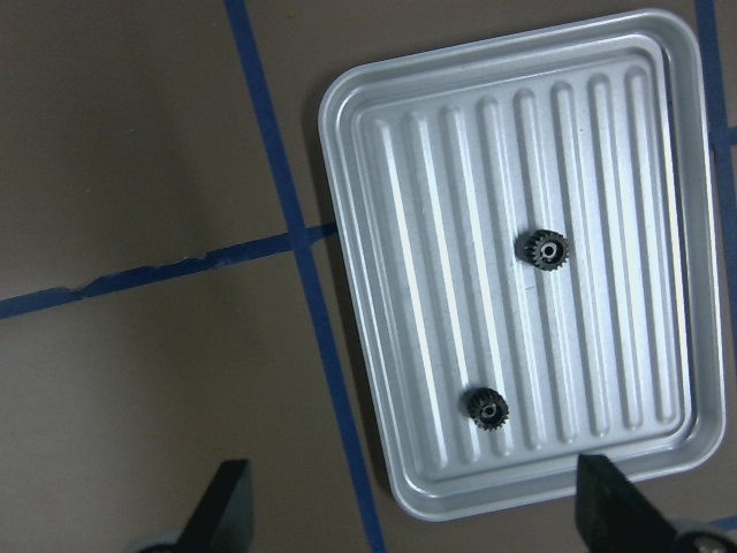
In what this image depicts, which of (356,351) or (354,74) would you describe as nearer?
(354,74)

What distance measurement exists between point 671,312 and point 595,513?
218 mm

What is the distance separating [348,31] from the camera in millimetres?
277

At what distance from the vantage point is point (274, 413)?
314 mm

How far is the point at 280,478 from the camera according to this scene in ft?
1.056

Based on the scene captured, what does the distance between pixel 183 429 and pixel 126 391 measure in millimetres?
39

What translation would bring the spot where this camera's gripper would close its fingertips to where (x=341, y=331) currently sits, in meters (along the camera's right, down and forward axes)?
(-0.029, -0.026, 0.146)

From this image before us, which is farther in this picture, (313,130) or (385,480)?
(385,480)

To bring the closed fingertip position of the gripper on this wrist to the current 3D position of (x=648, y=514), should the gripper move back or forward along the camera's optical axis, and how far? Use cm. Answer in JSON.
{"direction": "back", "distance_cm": 4.8}

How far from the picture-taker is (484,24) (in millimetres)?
279

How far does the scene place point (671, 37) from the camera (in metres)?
0.278

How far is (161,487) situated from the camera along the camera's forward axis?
32.0cm

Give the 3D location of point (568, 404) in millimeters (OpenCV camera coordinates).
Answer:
(118, 76, 319)

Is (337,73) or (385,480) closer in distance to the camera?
(337,73)

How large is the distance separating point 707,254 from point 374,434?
21.6 cm

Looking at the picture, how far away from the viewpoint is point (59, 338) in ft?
0.987

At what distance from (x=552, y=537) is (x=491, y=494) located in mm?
55

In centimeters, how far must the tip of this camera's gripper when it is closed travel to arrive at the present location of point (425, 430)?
16.3

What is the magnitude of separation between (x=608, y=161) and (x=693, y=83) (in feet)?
0.188

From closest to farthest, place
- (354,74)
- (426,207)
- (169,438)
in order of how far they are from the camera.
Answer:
(354,74) → (426,207) → (169,438)

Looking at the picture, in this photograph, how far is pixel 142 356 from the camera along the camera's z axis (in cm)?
30.5

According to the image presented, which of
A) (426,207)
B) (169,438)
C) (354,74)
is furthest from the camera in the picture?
(169,438)

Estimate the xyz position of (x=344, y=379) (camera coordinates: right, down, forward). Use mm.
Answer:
(-15, 60, 312)

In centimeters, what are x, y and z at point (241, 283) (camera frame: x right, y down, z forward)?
(-7.2, 0.4, 29.9)

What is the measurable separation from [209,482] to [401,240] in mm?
184

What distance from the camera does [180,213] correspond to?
0.953 ft

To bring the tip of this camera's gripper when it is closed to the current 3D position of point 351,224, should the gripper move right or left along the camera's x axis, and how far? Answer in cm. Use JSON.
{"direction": "left", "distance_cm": 2.2}
